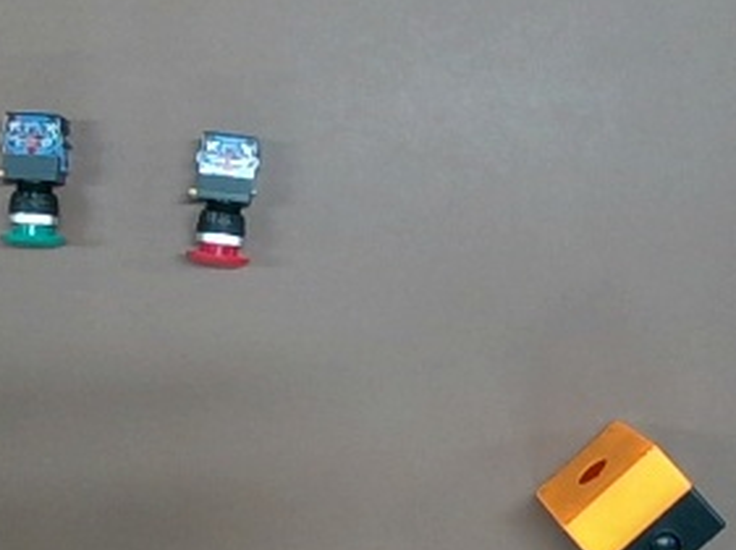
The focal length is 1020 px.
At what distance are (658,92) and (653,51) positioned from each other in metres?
0.026

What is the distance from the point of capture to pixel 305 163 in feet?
2.102

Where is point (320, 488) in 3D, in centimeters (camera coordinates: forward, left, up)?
(65.6, 3.1, -13.9)

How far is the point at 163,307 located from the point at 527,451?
253 millimetres

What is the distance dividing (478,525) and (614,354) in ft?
0.466

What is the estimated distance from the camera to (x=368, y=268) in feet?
2.126

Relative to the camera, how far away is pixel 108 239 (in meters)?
0.636

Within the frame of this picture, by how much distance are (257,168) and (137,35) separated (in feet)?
0.378

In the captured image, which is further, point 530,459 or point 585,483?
point 530,459

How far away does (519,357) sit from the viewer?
65.8 cm

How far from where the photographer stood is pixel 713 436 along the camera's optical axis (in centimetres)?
67.0

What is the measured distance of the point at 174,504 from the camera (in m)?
0.651

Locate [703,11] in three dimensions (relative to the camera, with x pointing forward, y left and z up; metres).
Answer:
(0.650, -0.210, 0.165)

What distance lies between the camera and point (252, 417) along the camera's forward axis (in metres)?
0.650

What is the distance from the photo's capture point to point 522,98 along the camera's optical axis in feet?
2.121

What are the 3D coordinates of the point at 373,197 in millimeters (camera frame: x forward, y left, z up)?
(645, -3, 48)

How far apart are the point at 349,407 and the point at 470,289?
0.108 meters

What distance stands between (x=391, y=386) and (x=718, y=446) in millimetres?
220

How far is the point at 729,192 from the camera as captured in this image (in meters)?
0.659

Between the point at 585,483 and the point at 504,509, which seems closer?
the point at 585,483
